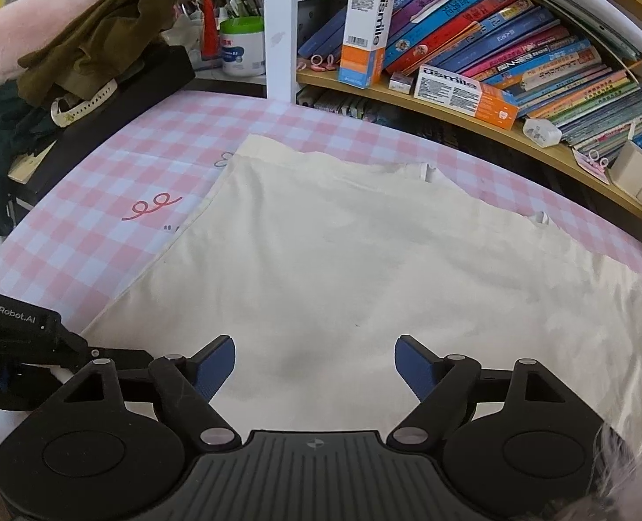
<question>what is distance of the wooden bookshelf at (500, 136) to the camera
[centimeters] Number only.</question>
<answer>37.1</answer>
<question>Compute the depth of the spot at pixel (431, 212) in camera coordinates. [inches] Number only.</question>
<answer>11.8</answer>
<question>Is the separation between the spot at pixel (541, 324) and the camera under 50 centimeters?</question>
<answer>yes</answer>
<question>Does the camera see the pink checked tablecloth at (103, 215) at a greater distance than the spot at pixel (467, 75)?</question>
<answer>no</answer>
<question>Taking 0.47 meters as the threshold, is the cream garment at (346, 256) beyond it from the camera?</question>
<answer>no</answer>
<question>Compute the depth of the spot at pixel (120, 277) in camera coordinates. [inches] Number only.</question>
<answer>9.4</answer>
